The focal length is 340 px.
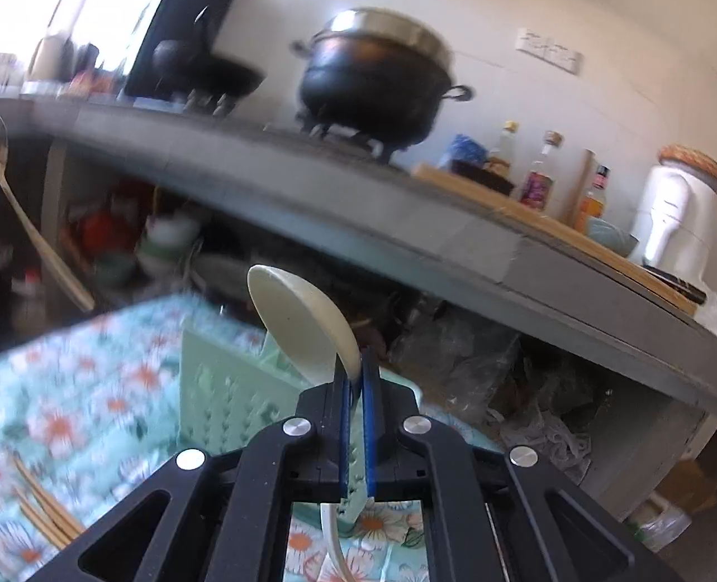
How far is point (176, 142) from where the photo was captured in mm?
397

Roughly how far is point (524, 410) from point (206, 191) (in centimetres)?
68.6

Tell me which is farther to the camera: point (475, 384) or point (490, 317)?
point (475, 384)

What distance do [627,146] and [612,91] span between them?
16.6 centimetres

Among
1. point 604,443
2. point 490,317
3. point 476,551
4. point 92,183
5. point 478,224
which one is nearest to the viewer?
point 476,551

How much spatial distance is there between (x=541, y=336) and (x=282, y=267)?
63.7cm

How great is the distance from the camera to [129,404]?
0.281m

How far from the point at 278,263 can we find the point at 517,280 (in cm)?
64.1

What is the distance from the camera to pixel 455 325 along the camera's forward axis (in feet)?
1.964

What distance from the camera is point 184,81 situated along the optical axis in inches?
22.75

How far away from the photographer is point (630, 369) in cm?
34.8

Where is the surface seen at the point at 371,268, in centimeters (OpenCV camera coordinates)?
(1.6, -2.8, 42.1)

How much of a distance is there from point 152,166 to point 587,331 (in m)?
0.648

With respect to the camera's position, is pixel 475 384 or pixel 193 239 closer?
pixel 475 384

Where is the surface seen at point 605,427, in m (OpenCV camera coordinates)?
(0.465, 0.263, 0.486)

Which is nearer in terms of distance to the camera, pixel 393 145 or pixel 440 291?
pixel 440 291

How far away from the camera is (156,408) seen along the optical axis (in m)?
0.296

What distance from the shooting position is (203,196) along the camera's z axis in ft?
1.520

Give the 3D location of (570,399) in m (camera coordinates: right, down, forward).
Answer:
(0.416, 0.218, 0.560)

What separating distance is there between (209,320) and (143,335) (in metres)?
0.114

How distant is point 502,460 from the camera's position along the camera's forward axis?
0.068m

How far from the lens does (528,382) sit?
651 mm

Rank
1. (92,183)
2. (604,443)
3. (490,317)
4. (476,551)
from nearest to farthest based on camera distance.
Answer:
(476,551) → (490,317) → (604,443) → (92,183)
